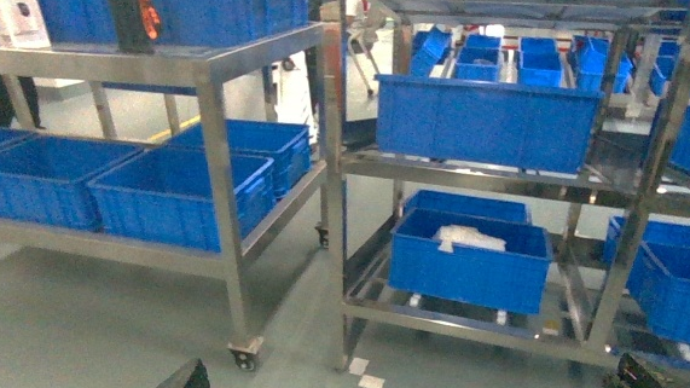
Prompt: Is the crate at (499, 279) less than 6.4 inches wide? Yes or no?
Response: no

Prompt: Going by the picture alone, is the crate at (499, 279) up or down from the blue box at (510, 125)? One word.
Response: down

